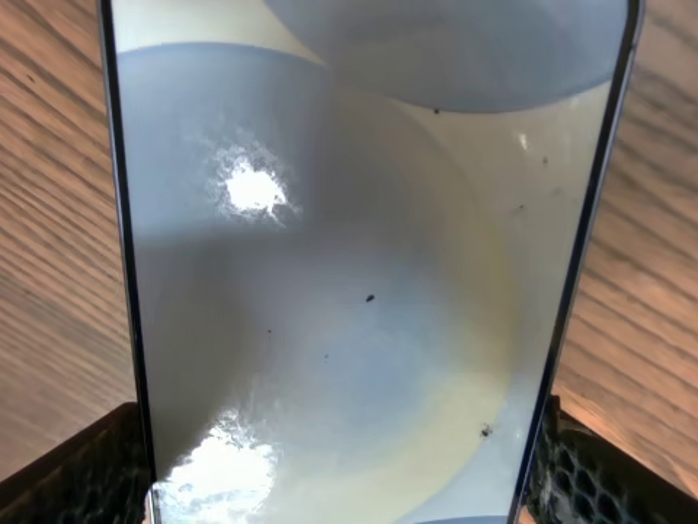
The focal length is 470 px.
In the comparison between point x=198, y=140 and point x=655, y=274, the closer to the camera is point x=198, y=140.
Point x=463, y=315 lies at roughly 0.083 m from the camera.
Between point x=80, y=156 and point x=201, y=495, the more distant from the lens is point x=80, y=156.
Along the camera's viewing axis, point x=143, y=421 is 0.087 m out.
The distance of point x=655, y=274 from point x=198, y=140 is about 0.112 m.
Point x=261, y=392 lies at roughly 0.087 m from the camera.
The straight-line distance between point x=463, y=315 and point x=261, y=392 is 0.039 m.
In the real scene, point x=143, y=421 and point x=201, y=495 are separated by 0.020 m, point to point.
